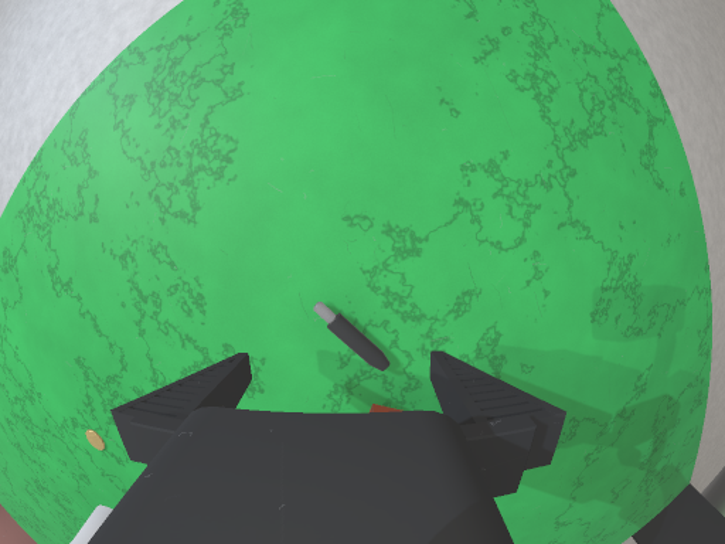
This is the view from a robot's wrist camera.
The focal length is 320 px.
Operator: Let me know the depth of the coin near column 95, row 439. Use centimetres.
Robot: 17 cm.
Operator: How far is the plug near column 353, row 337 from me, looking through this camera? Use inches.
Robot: 6 in.
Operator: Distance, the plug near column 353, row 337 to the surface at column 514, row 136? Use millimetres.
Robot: 127 mm.
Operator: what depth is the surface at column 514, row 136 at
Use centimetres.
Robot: 14 cm.
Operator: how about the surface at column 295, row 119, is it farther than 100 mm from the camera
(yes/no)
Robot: Yes.
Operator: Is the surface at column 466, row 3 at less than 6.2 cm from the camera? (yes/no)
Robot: No.
